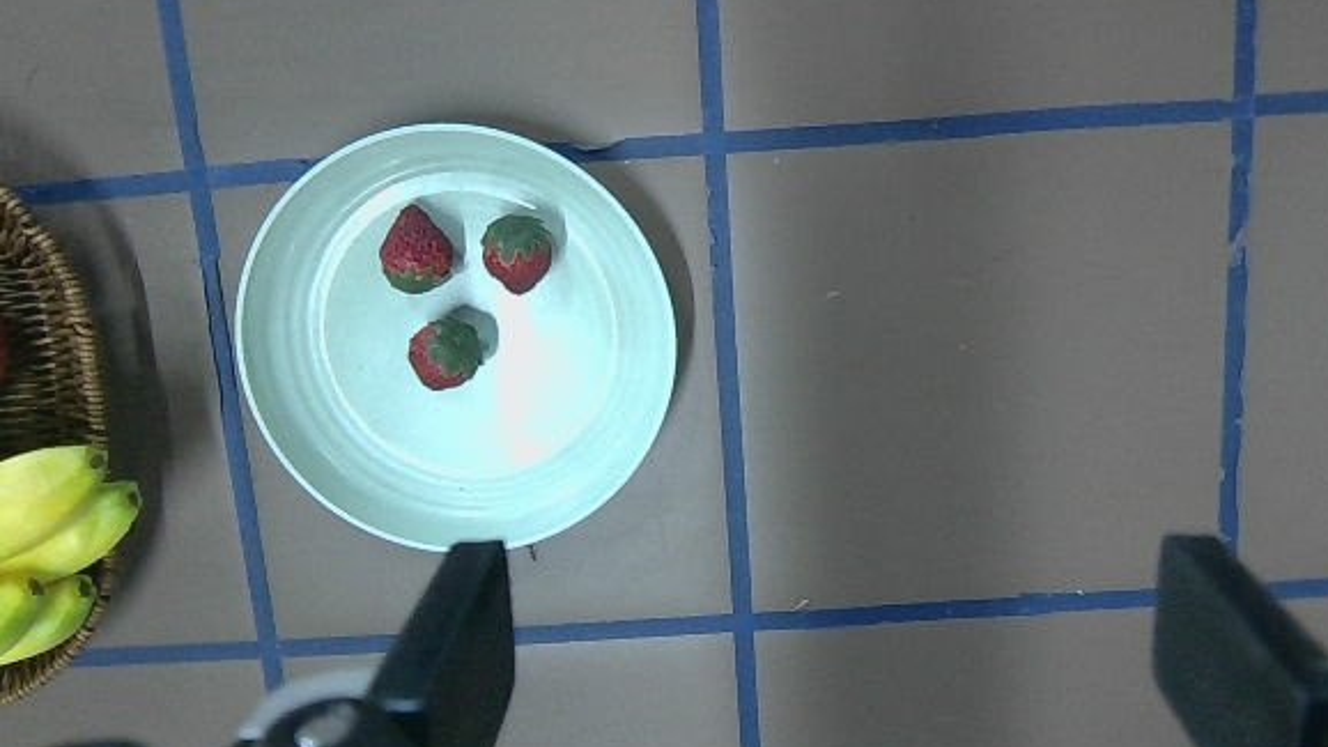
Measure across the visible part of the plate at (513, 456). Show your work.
Actual span ≈ 19.7 cm
Edge pixels: (237, 336), (674, 336)
Span in the image = 674 - 237 = 437 px
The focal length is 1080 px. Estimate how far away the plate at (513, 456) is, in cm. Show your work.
Distance = focal length · actual span / span in the image = 1080 · 19.7 / 437 = 48.7 cm
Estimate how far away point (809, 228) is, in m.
0.495
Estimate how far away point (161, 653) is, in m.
0.538
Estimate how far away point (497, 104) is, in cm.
48.5
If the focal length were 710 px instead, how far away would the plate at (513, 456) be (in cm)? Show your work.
Distance = focal length · actual span / span in the image = 710 · 19.7 / 437 = 32.0 cm
